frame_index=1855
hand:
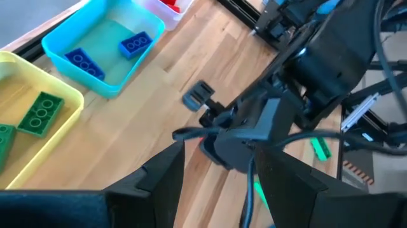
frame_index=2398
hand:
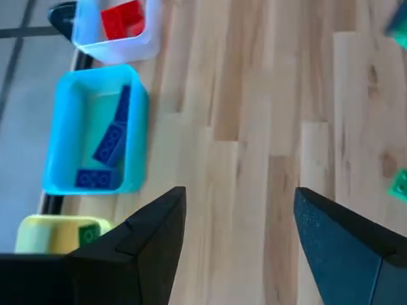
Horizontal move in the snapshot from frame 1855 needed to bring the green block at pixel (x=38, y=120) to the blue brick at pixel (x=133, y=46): right.
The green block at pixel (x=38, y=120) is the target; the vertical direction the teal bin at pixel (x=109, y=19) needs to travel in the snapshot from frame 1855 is down.
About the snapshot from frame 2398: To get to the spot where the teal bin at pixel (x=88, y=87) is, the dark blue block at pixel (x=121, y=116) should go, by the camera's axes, 6 cm left, 5 cm up and 3 cm forward.
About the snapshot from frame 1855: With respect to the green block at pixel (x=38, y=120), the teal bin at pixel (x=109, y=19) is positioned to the right in the frame.
